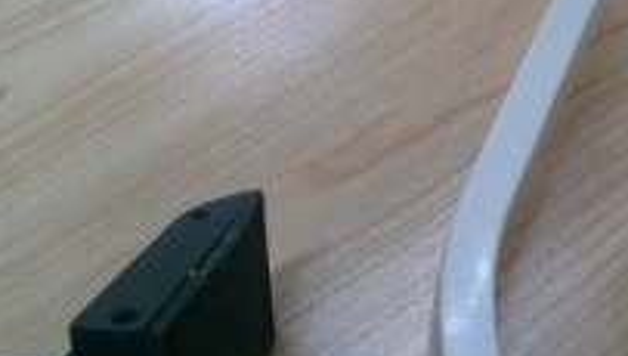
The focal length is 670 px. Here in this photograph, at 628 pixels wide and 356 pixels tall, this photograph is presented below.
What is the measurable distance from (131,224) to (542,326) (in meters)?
0.07

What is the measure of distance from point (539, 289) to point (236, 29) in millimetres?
79

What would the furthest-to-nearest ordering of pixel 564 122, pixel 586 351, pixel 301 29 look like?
pixel 301 29 → pixel 564 122 → pixel 586 351

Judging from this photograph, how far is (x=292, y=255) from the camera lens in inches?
4.46

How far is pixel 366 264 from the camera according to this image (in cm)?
11.0

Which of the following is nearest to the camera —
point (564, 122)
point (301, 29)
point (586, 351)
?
point (586, 351)

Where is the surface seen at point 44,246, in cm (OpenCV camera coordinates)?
(-4.4, 1.1, 12.2)

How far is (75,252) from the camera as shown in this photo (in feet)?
0.40

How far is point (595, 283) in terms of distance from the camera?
0.333ft

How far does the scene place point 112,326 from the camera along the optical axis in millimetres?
65

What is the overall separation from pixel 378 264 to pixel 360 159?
0.02m

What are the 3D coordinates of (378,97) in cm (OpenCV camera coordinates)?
(1.3, -1.5, 12.7)

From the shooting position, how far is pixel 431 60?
0.13 m

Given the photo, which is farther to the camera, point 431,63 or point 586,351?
point 431,63

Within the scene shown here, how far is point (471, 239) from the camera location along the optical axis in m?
0.07

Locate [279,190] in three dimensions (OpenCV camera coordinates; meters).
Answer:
(-0.005, 0.002, 0.120)

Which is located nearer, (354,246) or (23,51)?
(354,246)

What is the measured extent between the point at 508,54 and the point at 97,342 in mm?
94

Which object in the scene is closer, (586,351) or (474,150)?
(586,351)

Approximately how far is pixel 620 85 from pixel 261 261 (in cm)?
7.7

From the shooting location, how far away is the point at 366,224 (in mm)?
114

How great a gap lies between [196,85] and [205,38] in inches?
0.46

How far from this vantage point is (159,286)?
0.07 m
